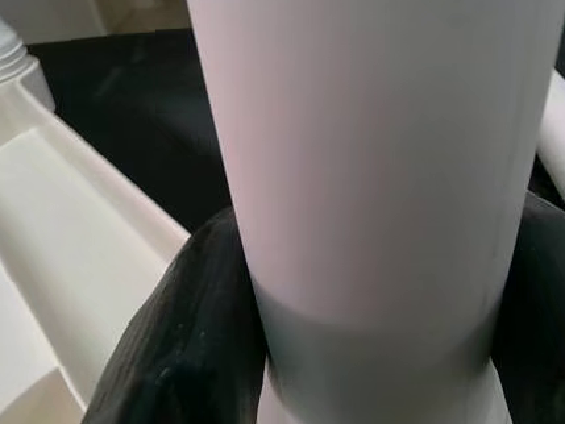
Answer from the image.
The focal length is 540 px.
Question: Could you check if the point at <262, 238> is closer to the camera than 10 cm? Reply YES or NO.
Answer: YES

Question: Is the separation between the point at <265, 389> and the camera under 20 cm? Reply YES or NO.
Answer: YES

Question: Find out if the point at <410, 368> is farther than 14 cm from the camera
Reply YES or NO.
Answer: NO

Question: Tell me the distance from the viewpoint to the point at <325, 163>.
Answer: 5.3 cm

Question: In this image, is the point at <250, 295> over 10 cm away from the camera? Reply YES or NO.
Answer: NO

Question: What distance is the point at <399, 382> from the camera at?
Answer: 6.9 cm

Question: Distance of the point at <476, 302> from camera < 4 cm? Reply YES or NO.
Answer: NO

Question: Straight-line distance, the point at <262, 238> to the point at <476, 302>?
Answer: 2.7 cm

